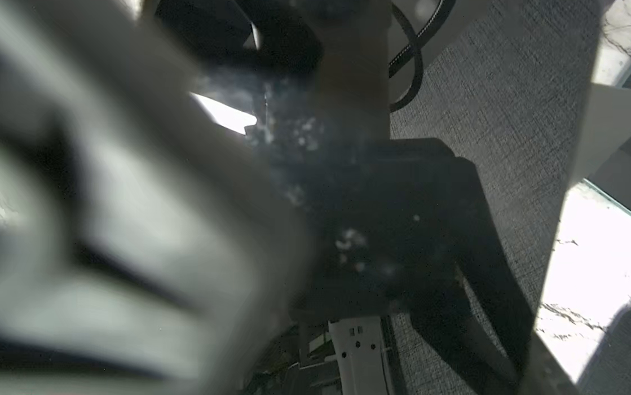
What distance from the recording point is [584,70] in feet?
0.203

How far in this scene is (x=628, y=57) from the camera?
0.862 ft

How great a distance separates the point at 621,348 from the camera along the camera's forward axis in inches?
10.51

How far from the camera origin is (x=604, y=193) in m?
0.263

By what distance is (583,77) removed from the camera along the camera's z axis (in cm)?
6.3

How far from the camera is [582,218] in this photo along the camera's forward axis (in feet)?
0.897

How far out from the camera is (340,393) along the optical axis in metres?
0.078

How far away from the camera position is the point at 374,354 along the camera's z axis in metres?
0.083
